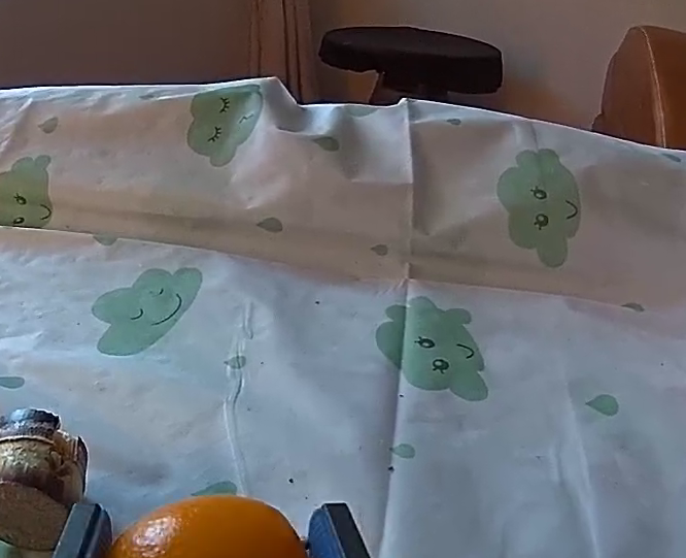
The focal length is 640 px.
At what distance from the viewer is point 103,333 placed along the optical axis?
0.248m

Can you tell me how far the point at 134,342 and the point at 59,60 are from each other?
1516mm

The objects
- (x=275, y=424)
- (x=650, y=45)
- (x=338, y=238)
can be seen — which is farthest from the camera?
(x=650, y=45)

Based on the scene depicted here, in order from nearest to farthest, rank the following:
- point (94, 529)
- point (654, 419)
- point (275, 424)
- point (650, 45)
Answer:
1. point (94, 529)
2. point (275, 424)
3. point (654, 419)
4. point (650, 45)

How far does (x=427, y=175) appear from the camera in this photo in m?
0.317

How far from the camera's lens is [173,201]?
1.041 feet

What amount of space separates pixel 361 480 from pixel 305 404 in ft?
0.126

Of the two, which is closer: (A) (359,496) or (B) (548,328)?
(A) (359,496)

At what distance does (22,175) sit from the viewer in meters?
0.327

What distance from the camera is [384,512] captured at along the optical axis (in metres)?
0.176

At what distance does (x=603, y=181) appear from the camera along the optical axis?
0.313 m

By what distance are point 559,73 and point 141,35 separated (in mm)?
1457

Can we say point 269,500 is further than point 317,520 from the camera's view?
Yes

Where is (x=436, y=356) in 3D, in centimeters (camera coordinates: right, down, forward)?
(3.7, 3.0, 24.8)

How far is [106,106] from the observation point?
1.143 ft

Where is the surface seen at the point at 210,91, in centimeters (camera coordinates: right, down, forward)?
(-7.3, -11.1, 35.5)

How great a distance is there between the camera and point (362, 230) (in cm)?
31.0

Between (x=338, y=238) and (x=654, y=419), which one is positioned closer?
(x=654, y=419)

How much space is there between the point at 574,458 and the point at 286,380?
4.24 inches

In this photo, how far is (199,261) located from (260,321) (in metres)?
0.060

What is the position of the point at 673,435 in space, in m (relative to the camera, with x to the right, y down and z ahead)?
(0.133, 0.055, 0.220)

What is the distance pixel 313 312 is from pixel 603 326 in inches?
5.33

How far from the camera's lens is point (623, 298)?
296 millimetres
